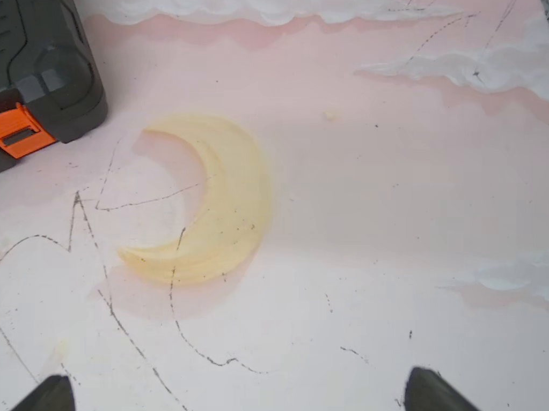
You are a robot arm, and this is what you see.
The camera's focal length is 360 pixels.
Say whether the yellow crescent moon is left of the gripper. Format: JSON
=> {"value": true}
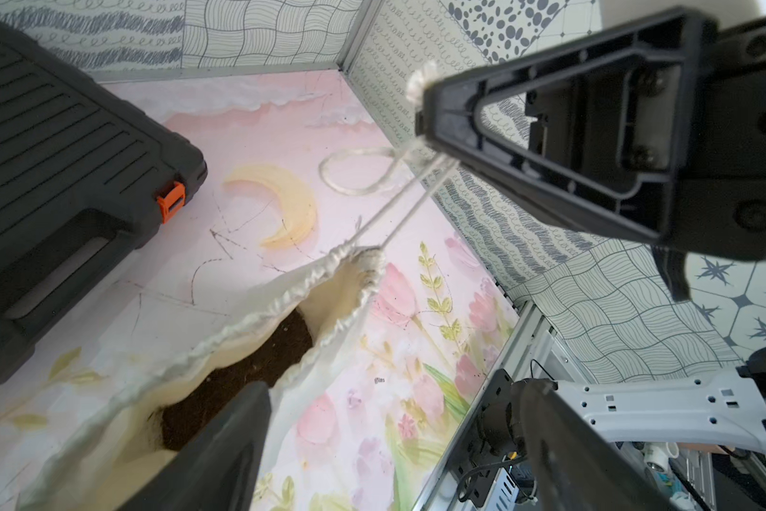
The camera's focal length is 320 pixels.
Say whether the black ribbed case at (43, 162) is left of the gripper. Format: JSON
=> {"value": true}
